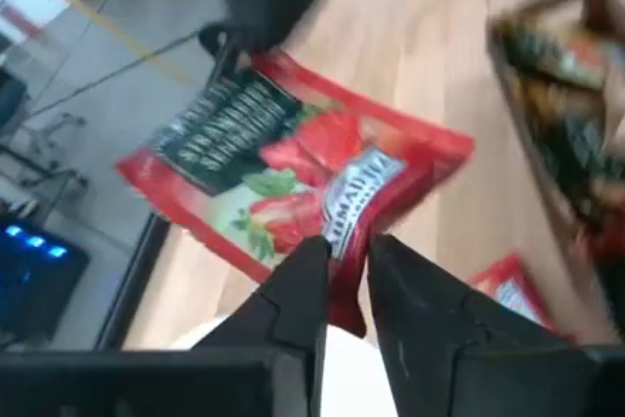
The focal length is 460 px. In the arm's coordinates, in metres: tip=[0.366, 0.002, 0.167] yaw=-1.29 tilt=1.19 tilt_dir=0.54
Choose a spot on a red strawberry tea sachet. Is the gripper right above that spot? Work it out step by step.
Red strawberry tea sachet: pixel (296, 155)
Spot straight below the gripper: (342, 246)
Offset right in the picture ≈ -0.007 m
Offset up in the picture ≈ 0.027 m
Picture right, in the arm's axes = (cos(yaw), sin(yaw)) = (cos(-1.29), sin(-1.29)) = (0.277, -0.961)
Picture up, in the arm's axes = (-sin(yaw), cos(yaw)) = (0.961, 0.277)
Move = offset right × picture right + offset up × picture up = -0.007 × (0.277, -0.961) + 0.027 × (0.961, 0.277) = (0.024, 0.014) m
Target = tip + move = (0.366, 0.002) + (0.024, 0.014) = (0.390, 0.016) m
Distance to move = √(0.024² + 0.014²) = 0.028 m
Lined up (within 0.02 m)? 0.028 ≥ 0.02, so no
